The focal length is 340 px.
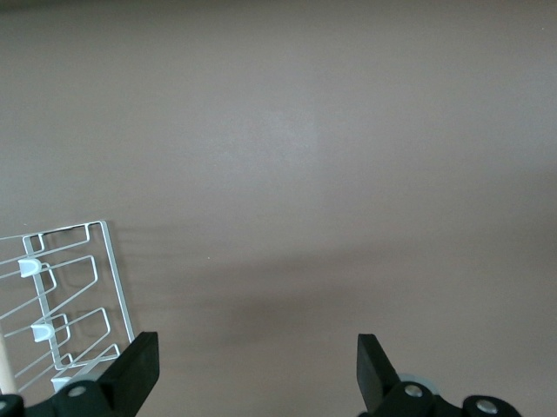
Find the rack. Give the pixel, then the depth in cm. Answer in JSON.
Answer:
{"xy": [117, 279], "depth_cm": 54.6}

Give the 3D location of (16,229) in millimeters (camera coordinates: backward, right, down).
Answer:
(-541, -430, 28)

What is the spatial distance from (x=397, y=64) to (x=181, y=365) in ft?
1.96

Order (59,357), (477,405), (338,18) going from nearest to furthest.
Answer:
(477,405), (338,18), (59,357)

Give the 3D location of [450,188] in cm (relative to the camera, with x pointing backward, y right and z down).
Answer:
(-53.3, 26.9, -3.7)

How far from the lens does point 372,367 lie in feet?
0.40

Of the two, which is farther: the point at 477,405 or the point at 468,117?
the point at 468,117

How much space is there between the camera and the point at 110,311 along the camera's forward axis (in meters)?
0.55

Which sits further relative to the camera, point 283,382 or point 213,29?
point 283,382

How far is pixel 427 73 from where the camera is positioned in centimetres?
51.9

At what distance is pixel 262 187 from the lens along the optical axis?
534mm

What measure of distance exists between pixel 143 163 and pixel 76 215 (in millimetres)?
139

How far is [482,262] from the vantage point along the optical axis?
54.3cm

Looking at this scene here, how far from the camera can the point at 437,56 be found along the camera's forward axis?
1.694ft

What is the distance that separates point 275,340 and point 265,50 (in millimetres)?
462

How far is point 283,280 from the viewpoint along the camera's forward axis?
54.6cm

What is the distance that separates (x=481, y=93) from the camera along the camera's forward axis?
1.709ft

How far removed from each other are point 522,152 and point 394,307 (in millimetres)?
318
